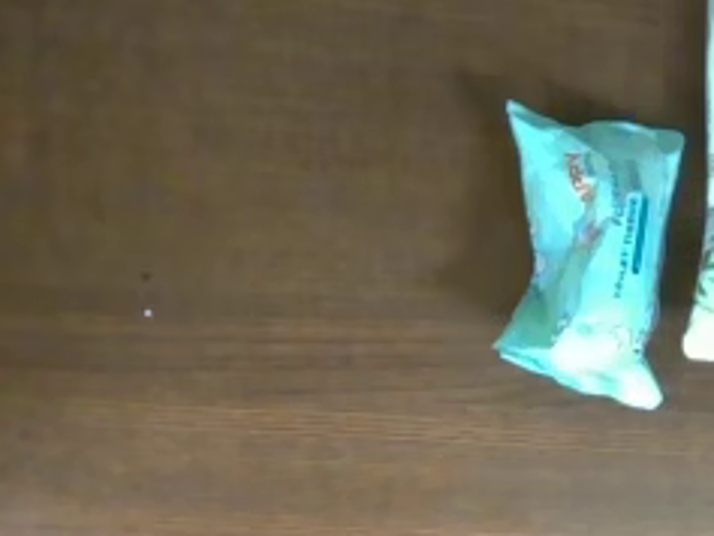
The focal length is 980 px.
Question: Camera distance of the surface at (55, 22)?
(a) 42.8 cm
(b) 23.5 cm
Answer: (a)

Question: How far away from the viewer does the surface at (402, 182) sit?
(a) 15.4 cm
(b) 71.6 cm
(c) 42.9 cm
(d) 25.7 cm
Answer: (c)

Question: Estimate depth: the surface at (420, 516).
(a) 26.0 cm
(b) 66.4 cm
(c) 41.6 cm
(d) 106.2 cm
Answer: (c)

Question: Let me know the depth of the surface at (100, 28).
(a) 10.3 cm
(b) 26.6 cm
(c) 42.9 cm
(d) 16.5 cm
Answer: (c)

